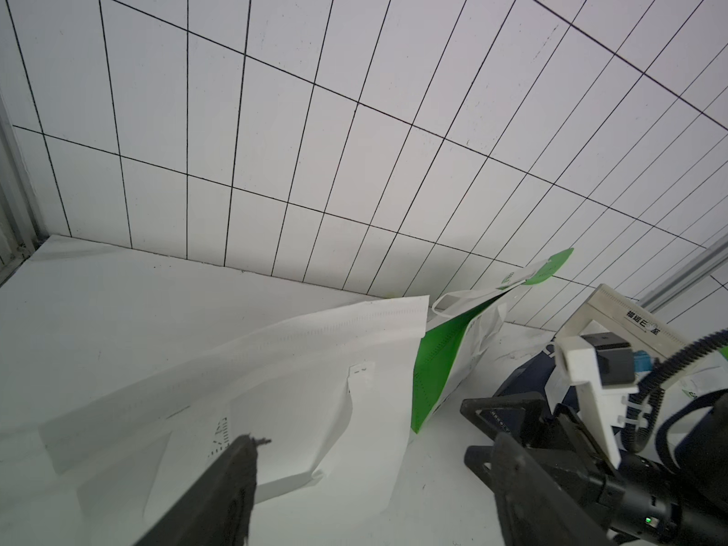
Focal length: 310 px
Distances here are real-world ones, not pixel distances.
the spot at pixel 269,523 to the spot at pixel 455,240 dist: 466 mm.
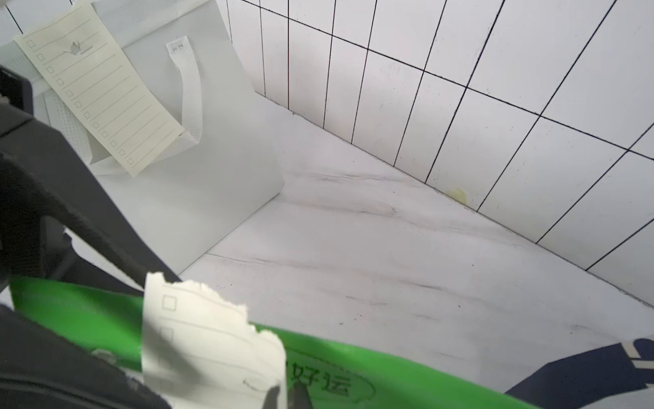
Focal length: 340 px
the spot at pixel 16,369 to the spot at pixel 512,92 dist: 438 mm.
